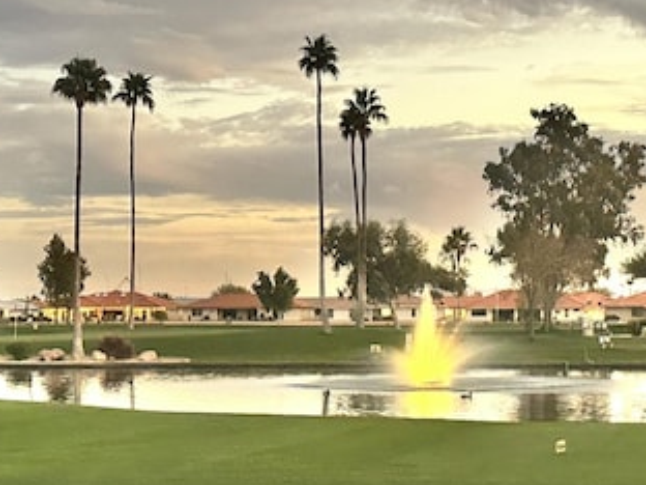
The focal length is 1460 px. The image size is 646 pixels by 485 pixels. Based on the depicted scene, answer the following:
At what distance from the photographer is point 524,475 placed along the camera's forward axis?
1799cm

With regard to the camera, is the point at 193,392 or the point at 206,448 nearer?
the point at 206,448

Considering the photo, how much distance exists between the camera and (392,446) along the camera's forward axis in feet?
72.1

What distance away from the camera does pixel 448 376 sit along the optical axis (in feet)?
178

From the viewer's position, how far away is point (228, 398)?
4027cm

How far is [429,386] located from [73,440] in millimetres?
25933

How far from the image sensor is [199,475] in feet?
58.9

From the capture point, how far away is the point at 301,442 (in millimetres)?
22292

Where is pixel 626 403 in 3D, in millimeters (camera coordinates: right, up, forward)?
(8230, -4368, 40026)

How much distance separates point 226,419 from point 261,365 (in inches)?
1684

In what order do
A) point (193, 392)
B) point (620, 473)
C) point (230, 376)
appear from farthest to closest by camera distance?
point (230, 376) > point (193, 392) > point (620, 473)

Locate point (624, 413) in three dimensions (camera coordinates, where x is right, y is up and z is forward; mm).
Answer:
(7294, -4148, 35710)

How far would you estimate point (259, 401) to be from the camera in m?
39.7

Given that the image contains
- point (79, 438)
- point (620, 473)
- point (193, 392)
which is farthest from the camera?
point (193, 392)

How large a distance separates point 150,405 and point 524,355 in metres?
40.3

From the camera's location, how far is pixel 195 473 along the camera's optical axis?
18166 millimetres

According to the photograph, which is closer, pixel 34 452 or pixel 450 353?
pixel 34 452

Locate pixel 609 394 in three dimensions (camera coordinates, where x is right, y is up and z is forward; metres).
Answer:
(8.56, -4.56, 44.04)

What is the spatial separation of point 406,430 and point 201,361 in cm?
4688

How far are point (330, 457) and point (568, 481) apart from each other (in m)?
4.06

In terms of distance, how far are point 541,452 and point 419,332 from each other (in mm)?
43558

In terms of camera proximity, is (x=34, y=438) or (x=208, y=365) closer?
(x=34, y=438)

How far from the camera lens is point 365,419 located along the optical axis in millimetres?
26319
